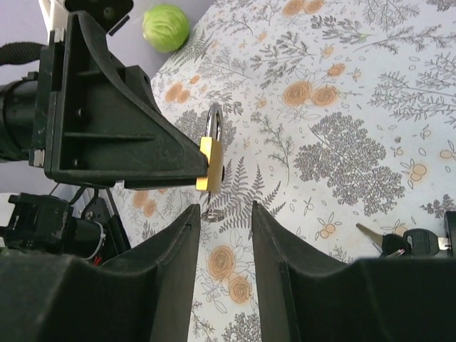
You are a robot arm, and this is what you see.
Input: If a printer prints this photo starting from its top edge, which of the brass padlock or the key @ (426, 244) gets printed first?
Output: the brass padlock
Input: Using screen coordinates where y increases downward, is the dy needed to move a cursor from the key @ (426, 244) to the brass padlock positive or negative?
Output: negative
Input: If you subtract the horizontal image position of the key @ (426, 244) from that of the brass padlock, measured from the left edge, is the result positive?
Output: no
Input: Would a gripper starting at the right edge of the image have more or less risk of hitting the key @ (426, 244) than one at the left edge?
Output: more
